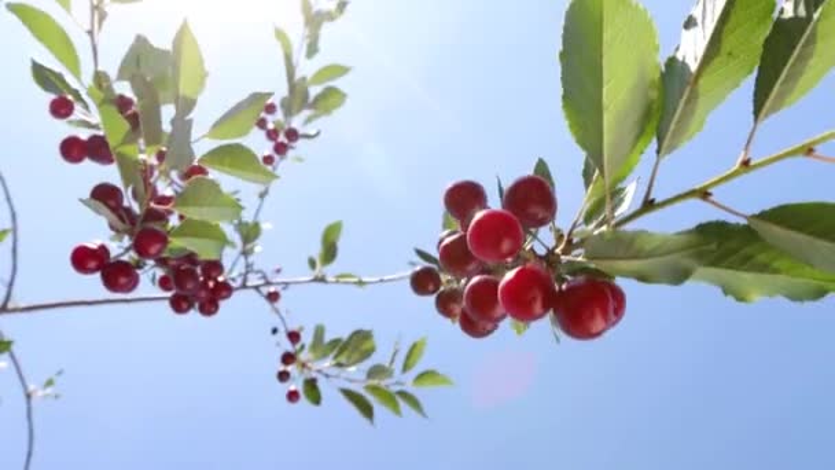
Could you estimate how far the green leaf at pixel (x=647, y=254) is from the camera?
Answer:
Approximately 374 mm.
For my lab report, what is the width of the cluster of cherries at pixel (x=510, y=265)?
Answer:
My estimate is 64 mm.
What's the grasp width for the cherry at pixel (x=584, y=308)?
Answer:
Probably around 19 mm.
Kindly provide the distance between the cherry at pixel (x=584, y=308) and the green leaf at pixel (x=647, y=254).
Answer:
I'd say 29 mm.
